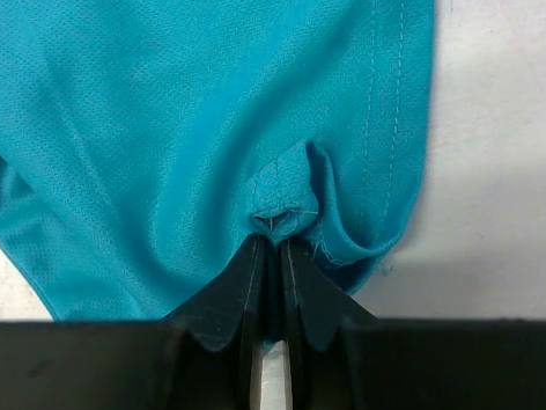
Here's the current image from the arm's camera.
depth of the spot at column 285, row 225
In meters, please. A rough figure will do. 0.14 meters
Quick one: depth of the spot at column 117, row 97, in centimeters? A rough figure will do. 16 centimeters
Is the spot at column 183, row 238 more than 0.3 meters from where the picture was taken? no
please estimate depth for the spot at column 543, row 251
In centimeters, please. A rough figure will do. 13 centimeters
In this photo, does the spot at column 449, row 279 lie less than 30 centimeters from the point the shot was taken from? yes
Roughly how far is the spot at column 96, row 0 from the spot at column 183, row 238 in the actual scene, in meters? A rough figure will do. 0.09 meters
